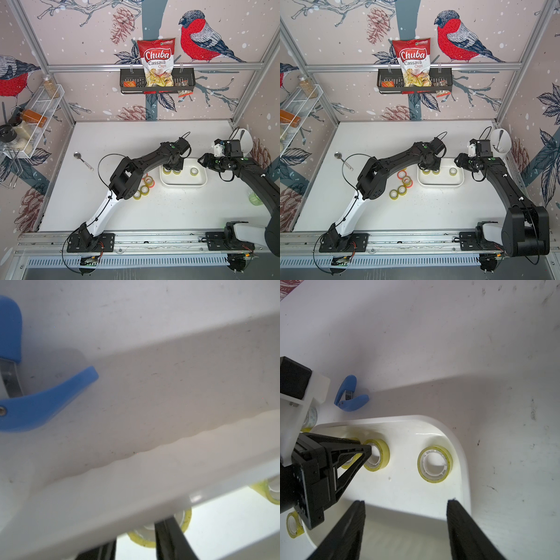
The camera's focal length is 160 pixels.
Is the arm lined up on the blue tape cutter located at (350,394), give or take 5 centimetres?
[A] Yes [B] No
B

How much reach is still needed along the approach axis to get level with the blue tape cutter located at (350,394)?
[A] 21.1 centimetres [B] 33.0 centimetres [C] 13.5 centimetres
A

